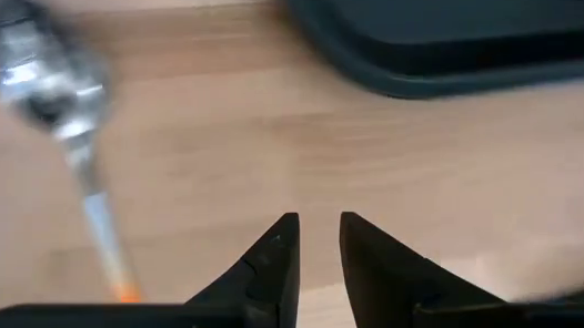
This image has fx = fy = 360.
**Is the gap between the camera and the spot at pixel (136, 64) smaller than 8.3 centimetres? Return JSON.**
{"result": false}

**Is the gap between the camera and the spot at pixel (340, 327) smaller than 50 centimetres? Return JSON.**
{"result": true}

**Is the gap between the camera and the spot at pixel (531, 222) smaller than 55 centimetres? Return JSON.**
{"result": true}

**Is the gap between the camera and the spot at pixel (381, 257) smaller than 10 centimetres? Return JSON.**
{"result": true}

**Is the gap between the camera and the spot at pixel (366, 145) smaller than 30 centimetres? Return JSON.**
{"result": true}

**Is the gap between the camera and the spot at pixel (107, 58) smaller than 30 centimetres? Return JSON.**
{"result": true}

